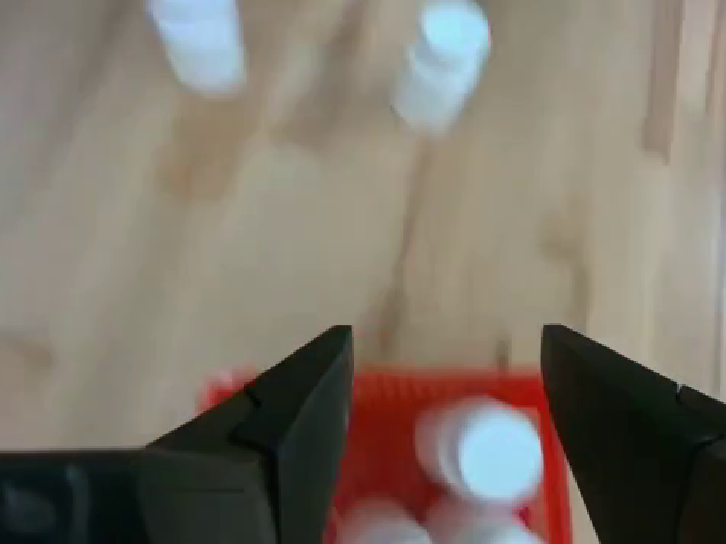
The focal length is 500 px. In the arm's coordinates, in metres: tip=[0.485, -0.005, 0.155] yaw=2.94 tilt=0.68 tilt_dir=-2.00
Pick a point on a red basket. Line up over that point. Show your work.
Red basket: pixel (392, 393)
Going straight down, the gripper lands at: (377, 395)
Offset right in the image: about 0.008 m
Offset up in the image: about 0.001 m
Image right, in the arm's axes = (cos(yaw), sin(yaw)) = (cos(2.94), sin(2.94)) = (-0.980, 0.200)
Image up, in the arm's axes = (-sin(yaw), cos(yaw)) = (-0.200, -0.980)
Move = offset right * image right + offset up * image up = 0.008 * (-0.980, 0.200) + 0.001 * (-0.200, -0.980) = (-0.008, 0.001) m
Target = tip + move = (0.485, -0.005) + (-0.008, 0.001) = (0.477, -0.004) m
Length of the move = sqrt((-0.008)^2 + 0.001^2) = 0.008 m
Lined up already (within 0.02 m)? 0.008 < 0.02, so yes
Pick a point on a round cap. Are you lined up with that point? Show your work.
Round cap: pixel (497, 445)
Going straight down, the gripper lands at: (377, 395)
Offset right in the image: about 0.038 m
Offset up in the image: about -0.023 m
Image right, in the arm's axes = (cos(yaw), sin(yaw)) = (cos(2.94), sin(2.94)) = (-0.980, 0.200)
Image up, in the arm's axes = (-sin(yaw), cos(yaw)) = (-0.200, -0.980)
Move = offset right * image right + offset up * image up = 0.038 * (-0.980, 0.200) + (-0.023) * (-0.200, -0.980) = (-0.033, 0.030) m
Target = tip + move = (0.485, -0.005) + (-0.033, 0.030) = (0.452, 0.025) m
Length of the move = sqrt((-0.033)^2 + 0.030^2) = 0.045 m
Lined up (within 0.02 m)? 0.045 >= 0.02, so no
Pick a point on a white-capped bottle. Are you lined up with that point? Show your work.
White-capped bottle: pixel (195, 19)
Going straight down, the gripper lands at: (377, 395)
Offset right in the image: about -0.097 m
Offset up in the image: about 0.169 m
Image right, in the arm's axes = (cos(yaw), sin(yaw)) = (cos(2.94), sin(2.94)) = (-0.980, 0.200)
Image up, in the arm's axes = (-sin(yaw), cos(yaw)) = (-0.200, -0.980)
Move = offset right * image right + offset up * image up = -0.097 * (-0.980, 0.200) + 0.169 * (-0.200, -0.980) = (0.061, -0.185) m
Target = tip + move = (0.485, -0.005) + (0.061, -0.185) = (0.546, -0.190) m
Length of the move = sqrt(0.061^2 + (-0.185)^2) = 0.195 m
Lined up (within 0.02 m)? 0.195 >= 0.02, so no
